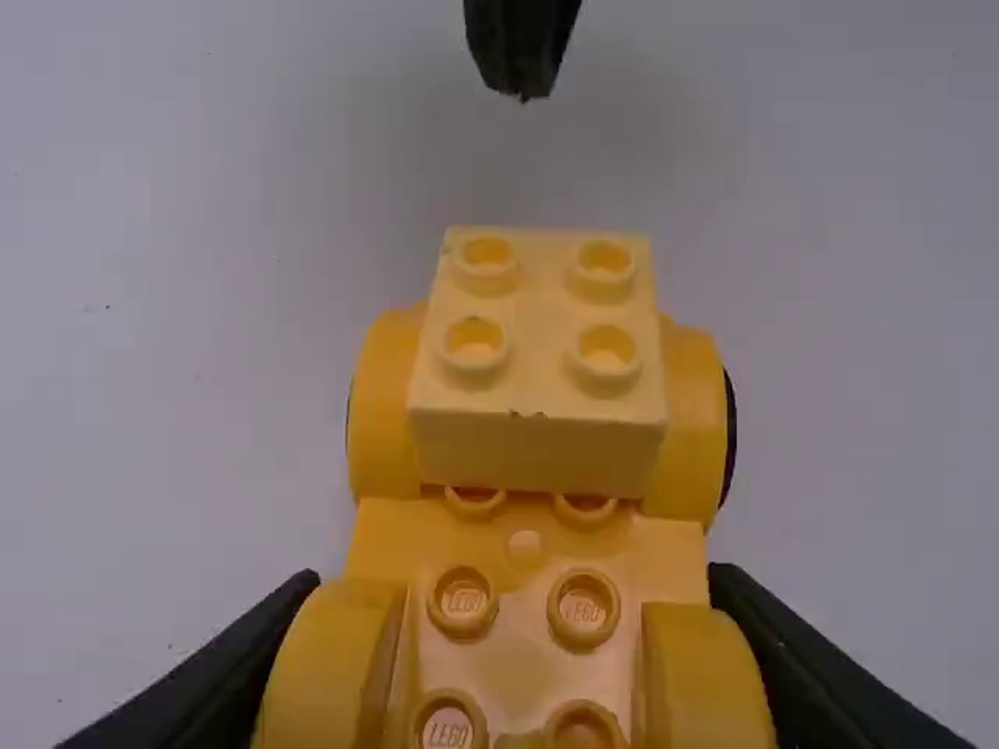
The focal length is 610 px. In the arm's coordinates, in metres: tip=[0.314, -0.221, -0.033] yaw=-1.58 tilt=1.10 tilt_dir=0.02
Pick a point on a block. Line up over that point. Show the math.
Block: pixel (537, 451)
Spot straight below the gripper: (516, 601)
Offset right in the image ~ 0.005 m
Offset up in the image ~ 0.010 m
Image right, in the arm's axes = (cos(yaw), sin(yaw)) = (cos(-1.58), sin(-1.58)) = (-0.009, -1.000)
Image up, in the arm's axes = (-sin(yaw), cos(yaw)) = (1.000, -0.009)
Move = offset right * image right + offset up * image up = 0.005 * (-0.009, -1.000) + 0.010 * (1.000, -0.009) = (0.010, -0.005) m
Goal = tip + move = (0.314, -0.221) + (0.010, -0.005) = (0.324, -0.226) m
Length of the move = sqrt(0.010**2 + (-0.005)**2) = 0.011 m
Lined up already (within 0.02 m)? 0.011 < 0.02, so yes
